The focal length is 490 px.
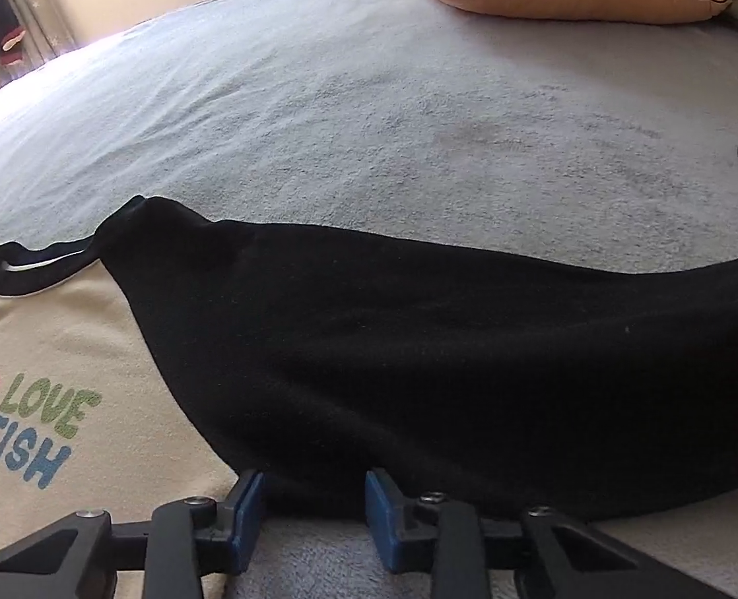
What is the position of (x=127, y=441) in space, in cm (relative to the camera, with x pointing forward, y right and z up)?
(17.8, -9.9, -5.7)

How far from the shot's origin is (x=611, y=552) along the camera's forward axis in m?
0.067

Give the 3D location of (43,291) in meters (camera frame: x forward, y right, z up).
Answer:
(0.271, -0.211, 0.011)

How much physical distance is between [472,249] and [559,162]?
0.100m

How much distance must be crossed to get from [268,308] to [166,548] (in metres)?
0.156

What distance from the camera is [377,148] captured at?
1.015ft

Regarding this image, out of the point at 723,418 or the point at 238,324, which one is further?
the point at 238,324

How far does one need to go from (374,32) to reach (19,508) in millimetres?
570

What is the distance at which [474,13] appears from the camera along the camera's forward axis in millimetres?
541

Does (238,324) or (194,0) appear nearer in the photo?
(238,324)

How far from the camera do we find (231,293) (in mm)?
232

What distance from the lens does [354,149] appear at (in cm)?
31.4

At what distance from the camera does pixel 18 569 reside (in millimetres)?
55

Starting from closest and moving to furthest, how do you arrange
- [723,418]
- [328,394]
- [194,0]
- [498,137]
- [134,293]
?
[723,418] < [328,394] < [134,293] < [498,137] < [194,0]

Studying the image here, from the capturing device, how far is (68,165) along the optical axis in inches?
17.43

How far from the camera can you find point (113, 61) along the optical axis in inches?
32.92

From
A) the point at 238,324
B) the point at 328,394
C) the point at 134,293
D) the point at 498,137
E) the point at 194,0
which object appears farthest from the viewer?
the point at 194,0

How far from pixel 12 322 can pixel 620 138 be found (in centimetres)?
41.1

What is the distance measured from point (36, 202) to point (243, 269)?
31.2 cm

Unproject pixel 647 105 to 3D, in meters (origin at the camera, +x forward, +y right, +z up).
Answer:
(0.308, 0.213, 0.152)

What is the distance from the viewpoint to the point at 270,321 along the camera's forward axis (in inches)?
8.41

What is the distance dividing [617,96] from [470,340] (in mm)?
276
